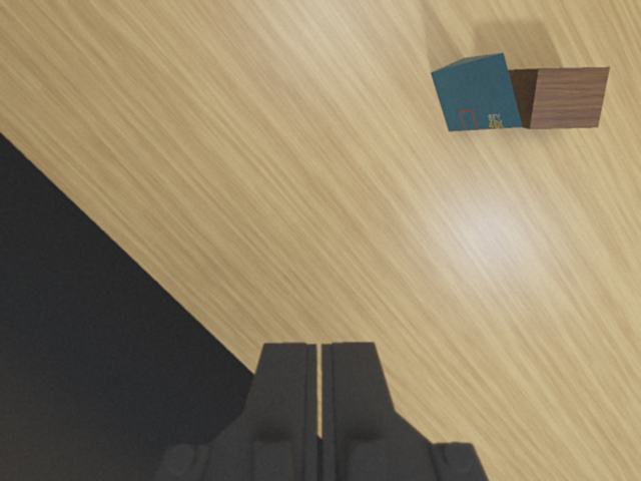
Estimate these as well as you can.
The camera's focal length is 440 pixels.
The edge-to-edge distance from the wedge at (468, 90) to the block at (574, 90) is 17 millimetres.
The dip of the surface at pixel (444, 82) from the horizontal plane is 69 degrees.
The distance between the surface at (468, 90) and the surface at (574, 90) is 82 millimetres.
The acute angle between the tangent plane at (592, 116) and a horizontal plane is 0 degrees.
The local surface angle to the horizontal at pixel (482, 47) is 0 degrees.
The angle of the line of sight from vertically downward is 20 degrees.
